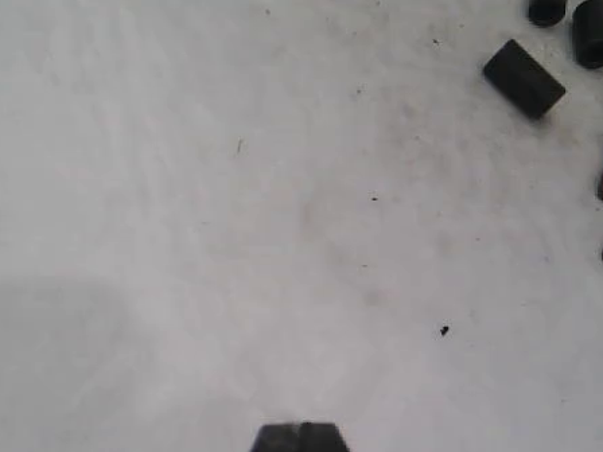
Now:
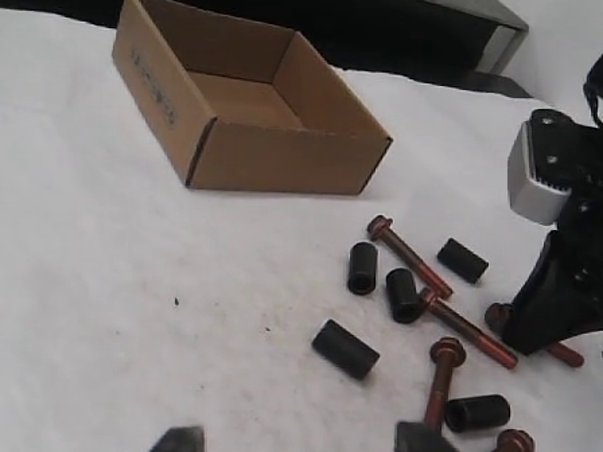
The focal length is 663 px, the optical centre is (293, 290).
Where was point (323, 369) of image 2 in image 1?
[493, 99]
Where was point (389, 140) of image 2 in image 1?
out of view
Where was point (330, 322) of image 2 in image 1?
[511, 43]
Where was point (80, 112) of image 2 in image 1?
out of view
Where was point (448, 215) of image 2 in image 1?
out of view
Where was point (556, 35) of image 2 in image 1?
out of view
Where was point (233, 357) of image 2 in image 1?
[394, 65]
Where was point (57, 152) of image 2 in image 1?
out of view
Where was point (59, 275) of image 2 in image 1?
out of view
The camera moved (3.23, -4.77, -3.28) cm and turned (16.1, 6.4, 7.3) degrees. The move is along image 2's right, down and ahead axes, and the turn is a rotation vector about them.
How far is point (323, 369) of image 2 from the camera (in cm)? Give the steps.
Match in image 1: (493, 99)
Lens distortion: small
Without the rotation = (493, 99) rotated by (-16.1, -6.4, -7.3) degrees = (395, 275)
Parallax in y = 275 - 369 = -94 px
Pixels from centre = 275 - 290 = -15 px
Depth = (focal length * move down - pixels from centre * move ahead) / parallax = (663 * (-4.77) - (-15) * (-3.28)) / (-94) = (-3162.51 - 49.2) / (-94) = -3211.71 / (-94) = 34.2 cm
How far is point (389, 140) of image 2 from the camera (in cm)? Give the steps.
Match in image 1: out of view, so can't triangulate
Estimated depth ≈ 46.2 cm
